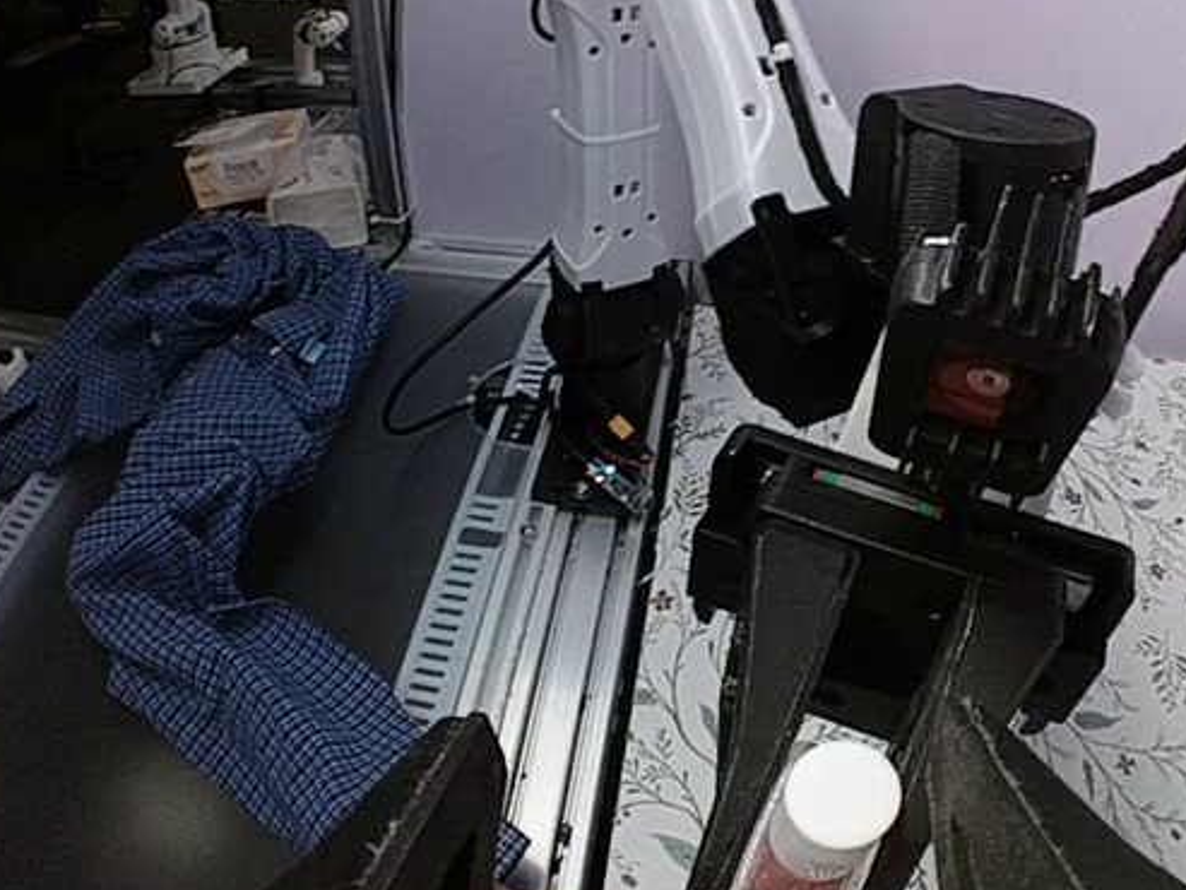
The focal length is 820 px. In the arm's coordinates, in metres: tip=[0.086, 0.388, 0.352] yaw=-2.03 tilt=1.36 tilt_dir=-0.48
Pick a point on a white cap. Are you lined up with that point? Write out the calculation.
White cap: at (838, 807)
Where the gripper would land if lowered vertically: (689, 857)
Error right in the image ≈ 0.016 m
Error up in the image ≈ -0.005 m, ignoring height (the point only appears above the landing spot because of the viewpoint)
Image right, in the arm's axes = (cos(yaw), sin(yaw)) = (cos(-2.03), sin(-2.03)) = (-0.443, -0.896)
Image up, in the arm's axes = (-sin(yaw), cos(yaw)) = (0.896, -0.443)
Move = error right * image right + error up * image up = 0.016 * (-0.443, -0.896) + (-0.005) * (0.896, -0.443) = (-0.012, -0.012) m
New position = tip + move = (0.086, 0.388) + (-0.012, -0.012) = (0.074, 0.376) m
Distance to move = sqrt((-0.012)^2 + (-0.012)^2) = 0.017 m
Lined up (within 0.02 m)? 0.017 < 0.02, so yes
